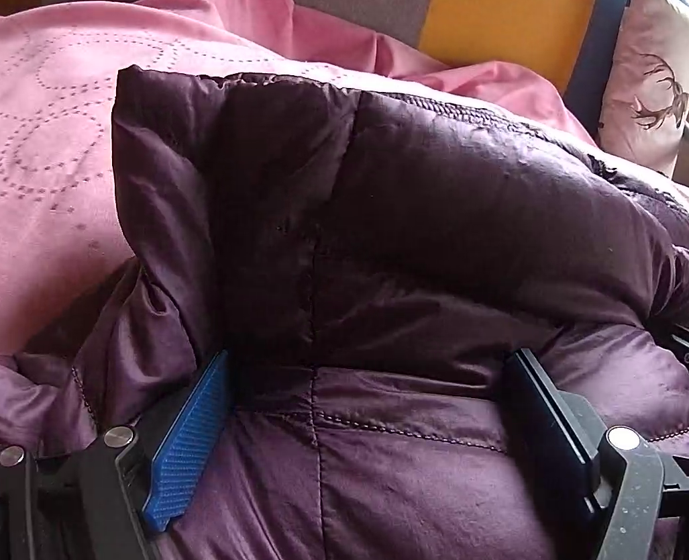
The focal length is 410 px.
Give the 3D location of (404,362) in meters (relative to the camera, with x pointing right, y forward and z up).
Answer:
(0.016, 0.114, -0.023)

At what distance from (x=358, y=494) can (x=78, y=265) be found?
13.1 centimetres

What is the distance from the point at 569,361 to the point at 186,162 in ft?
0.426

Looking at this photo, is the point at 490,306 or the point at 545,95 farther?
the point at 545,95

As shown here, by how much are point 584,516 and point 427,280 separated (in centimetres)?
7.5

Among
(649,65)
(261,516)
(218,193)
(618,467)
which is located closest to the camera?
(618,467)

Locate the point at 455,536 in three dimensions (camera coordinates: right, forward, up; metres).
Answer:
(0.023, 0.074, -0.056)

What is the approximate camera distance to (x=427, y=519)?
79mm

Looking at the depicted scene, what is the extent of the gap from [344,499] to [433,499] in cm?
2.0

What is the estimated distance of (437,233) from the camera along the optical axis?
109mm

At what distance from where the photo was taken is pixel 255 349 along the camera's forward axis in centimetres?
12.0

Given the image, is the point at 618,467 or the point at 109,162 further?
the point at 109,162

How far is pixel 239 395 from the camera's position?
0.382ft

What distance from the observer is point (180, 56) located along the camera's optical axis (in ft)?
0.858

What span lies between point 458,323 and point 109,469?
0.096 metres

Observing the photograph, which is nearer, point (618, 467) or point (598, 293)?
point (618, 467)

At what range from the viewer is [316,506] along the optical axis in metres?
0.087

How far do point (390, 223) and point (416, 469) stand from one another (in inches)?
2.49

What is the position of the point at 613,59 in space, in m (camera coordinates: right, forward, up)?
(0.637, 0.729, 0.518)

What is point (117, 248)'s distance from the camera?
0.485 ft

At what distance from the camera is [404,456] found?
0.095m

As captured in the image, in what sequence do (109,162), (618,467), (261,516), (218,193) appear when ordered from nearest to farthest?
(618,467) → (261,516) → (218,193) → (109,162)

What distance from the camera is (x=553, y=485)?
79 mm
